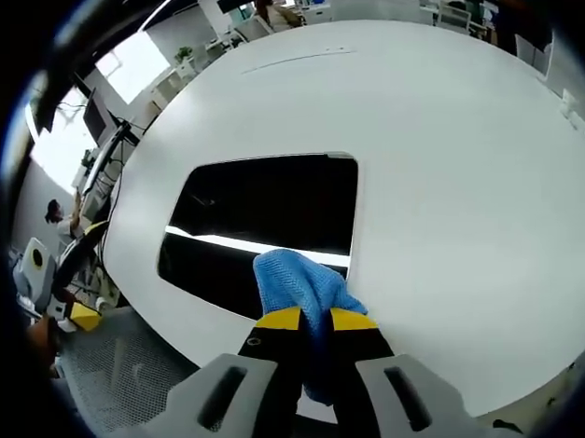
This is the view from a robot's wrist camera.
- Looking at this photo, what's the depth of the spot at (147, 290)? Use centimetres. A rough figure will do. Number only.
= 20
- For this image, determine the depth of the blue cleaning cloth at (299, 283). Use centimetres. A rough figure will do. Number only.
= 11
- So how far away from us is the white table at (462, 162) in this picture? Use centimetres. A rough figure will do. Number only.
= 13
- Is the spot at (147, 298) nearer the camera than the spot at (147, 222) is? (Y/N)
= Y
